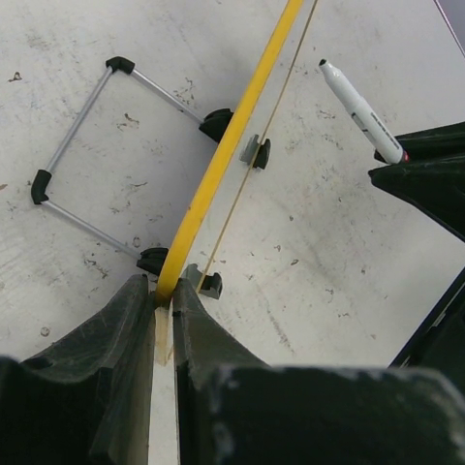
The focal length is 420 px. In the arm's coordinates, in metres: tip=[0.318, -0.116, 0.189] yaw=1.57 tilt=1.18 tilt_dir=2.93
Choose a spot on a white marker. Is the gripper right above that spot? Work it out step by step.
White marker: at (356, 106)
Going straight down, the gripper lands at: (59, 313)
Error right in the image ≈ 0.097 m
Error up in the image ≈ 0.092 m
Image right, in the arm's axes = (cos(yaw), sin(yaw)) = (cos(1.57), sin(1.57)) = (0.001, 1.000)
Image up, in the arm's axes = (-sin(yaw), cos(yaw)) = (-1.000, 0.001)
Move = error right * image right + error up * image up = 0.097 * (0.001, 1.000) + 0.092 * (-1.000, 0.001) = (-0.092, 0.097) m
New position = tip + move = (0.318, -0.116) + (-0.092, 0.097) = (0.226, -0.019) m
Length of the move = sqrt((-0.092)^2 + 0.097^2) = 0.134 m
Lined up (within 0.02 m)? 0.134 >= 0.02, so no
